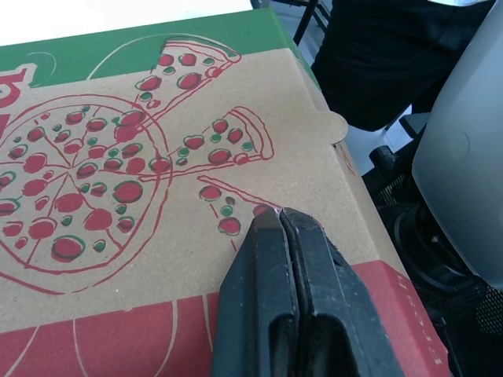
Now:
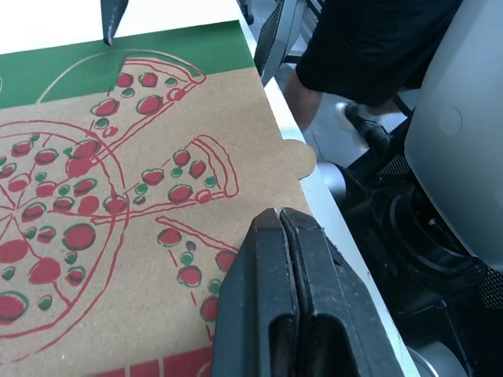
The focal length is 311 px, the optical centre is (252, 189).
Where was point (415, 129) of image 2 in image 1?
[423, 150]
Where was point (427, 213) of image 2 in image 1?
[431, 230]
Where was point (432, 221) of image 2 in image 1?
[435, 239]
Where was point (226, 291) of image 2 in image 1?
on the gripper
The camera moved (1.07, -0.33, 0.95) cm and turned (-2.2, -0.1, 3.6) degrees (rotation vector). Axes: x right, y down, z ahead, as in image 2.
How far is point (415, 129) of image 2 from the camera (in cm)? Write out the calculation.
Same point in image 1: (423, 150)
Lens distortion: small
Without the rotation = (423, 150) rotated by (2.2, 0.1, -3.6) degrees = (422, 127)
Parallax in x = 422 − 415 = 7 px, too small to triangulate
Estimated depth ≈ 24.3 cm
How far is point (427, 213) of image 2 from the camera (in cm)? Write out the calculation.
Same point in image 1: (431, 230)
Lens distortion: small
Without the rotation = (431, 230) rotated by (2.2, 0.1, -3.6) degrees = (433, 207)
Parallax in x = 433 − 427 = 6 px, too small to triangulate
Estimated depth ≈ 27.0 cm
